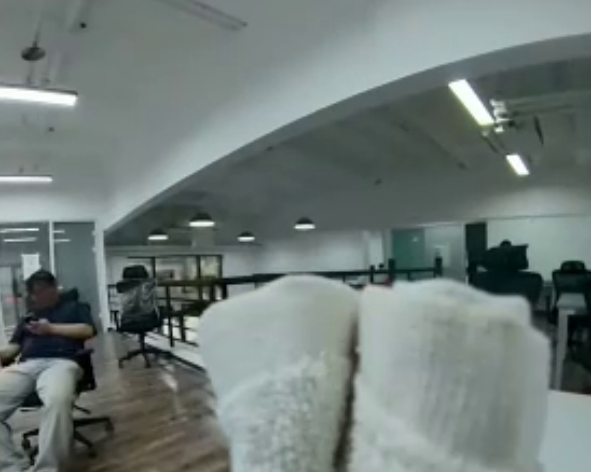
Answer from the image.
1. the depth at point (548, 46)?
roughly 4.1 feet
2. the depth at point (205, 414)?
roughly 7.4 feet
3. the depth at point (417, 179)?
roughly 17.9 feet
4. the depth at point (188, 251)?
roughly 20.2 feet
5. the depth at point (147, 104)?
roughly 15.3 feet
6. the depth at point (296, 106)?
roughly 8.0 feet
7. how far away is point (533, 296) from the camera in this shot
roughly 4.8 feet
